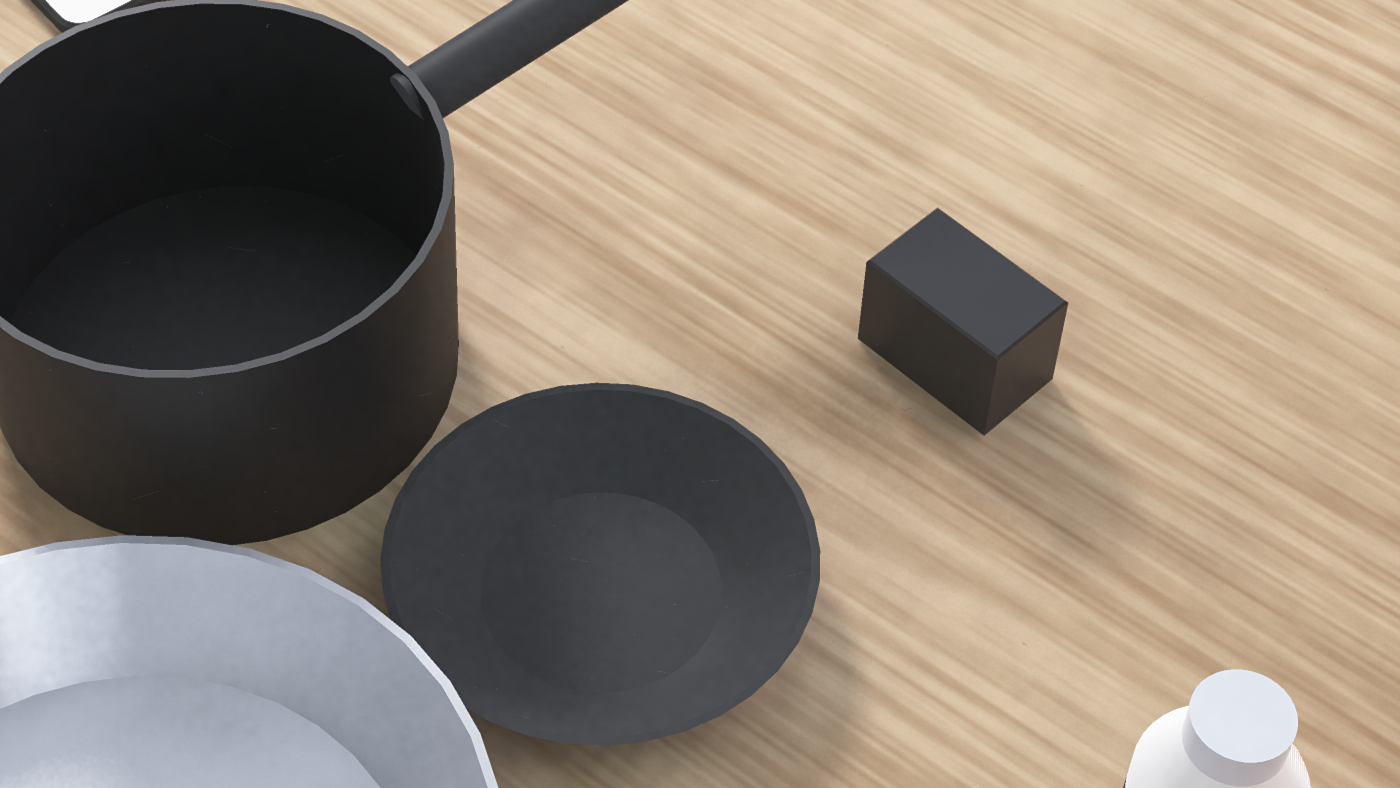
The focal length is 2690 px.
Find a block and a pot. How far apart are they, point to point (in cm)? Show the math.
Block: pixel (961, 320), depth ≈ 92.4 cm
Pot: pixel (234, 252), depth ≈ 98.7 cm
Offset across the image ≈ 26.2 cm
Depth offset = 98.7 - 92.4 = 6.3 cm
Straight-line distance = √(offset across the image² + depth offset²) = √(26.2² + 6.3²) = 26.9 cm
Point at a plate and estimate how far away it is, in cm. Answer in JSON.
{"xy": [602, 563], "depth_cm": 90.6}
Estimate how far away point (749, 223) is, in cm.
100.8
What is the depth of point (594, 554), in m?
0.91
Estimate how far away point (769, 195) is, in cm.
101.7
